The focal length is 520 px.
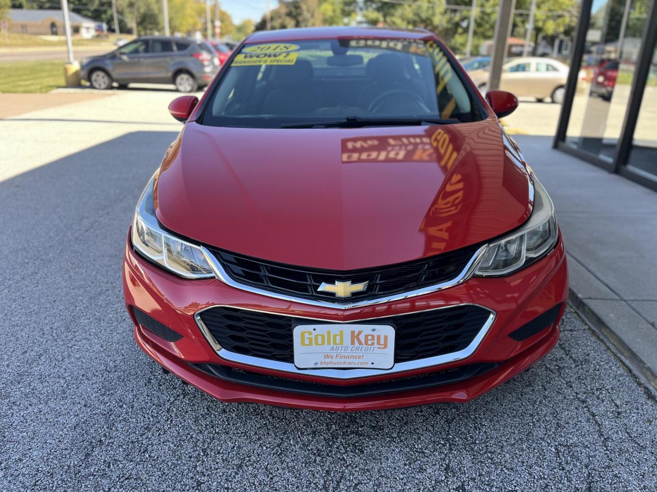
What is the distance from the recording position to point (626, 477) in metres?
1.84

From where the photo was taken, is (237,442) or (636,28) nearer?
(237,442)

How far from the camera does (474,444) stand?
6.56ft

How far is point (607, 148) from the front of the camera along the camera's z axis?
6.59m

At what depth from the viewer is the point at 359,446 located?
200 centimetres

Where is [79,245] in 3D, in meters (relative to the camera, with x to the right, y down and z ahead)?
(-1.87, -0.01, 3.89)

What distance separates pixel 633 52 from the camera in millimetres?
6246

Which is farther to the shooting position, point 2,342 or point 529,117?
point 529,117

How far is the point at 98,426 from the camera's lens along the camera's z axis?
81.8 inches

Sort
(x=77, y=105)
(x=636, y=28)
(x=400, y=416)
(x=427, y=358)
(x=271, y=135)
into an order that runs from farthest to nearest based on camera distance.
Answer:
1. (x=77, y=105)
2. (x=636, y=28)
3. (x=271, y=135)
4. (x=400, y=416)
5. (x=427, y=358)

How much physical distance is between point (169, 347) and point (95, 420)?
0.52 m

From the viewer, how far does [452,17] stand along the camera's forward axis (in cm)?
4756

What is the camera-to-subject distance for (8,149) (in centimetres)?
701

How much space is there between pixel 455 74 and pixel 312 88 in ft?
2.93

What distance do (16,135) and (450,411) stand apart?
26.6ft

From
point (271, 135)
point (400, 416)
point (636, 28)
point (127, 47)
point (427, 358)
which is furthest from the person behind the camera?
point (127, 47)

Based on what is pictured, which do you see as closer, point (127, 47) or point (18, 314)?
point (18, 314)

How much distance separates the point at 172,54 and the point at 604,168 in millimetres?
12494

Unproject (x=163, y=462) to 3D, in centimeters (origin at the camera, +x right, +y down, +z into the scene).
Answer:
(-61, 80, 191)

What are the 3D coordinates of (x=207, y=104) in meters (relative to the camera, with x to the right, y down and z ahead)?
(-0.70, -0.82, 3.00)

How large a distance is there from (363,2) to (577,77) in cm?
5410

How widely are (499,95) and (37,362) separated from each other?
299 centimetres

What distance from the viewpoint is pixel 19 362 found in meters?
2.49
